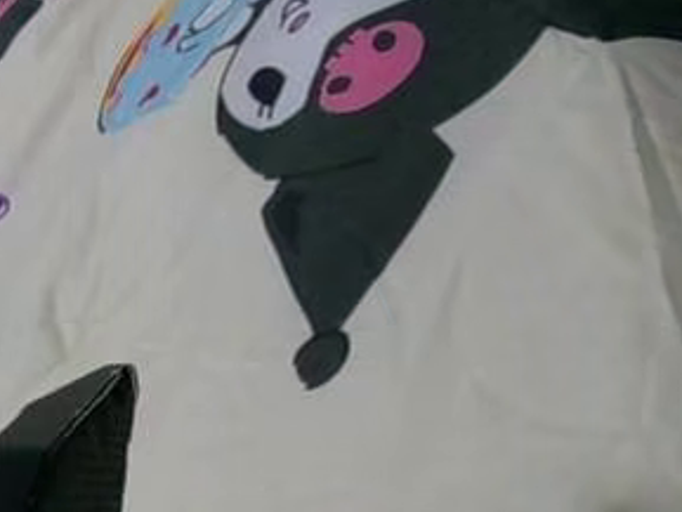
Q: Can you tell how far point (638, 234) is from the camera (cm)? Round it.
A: About 22 cm
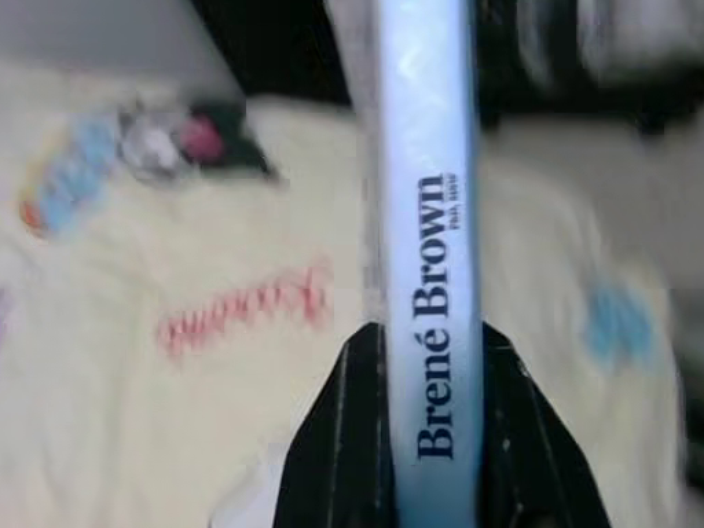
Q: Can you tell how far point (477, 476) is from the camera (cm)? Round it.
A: About 7 cm
